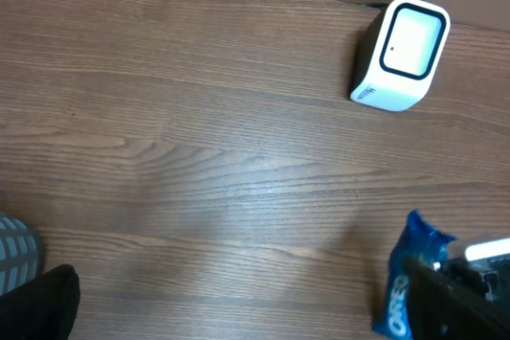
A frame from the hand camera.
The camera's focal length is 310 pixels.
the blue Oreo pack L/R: right
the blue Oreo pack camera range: 32.7 cm
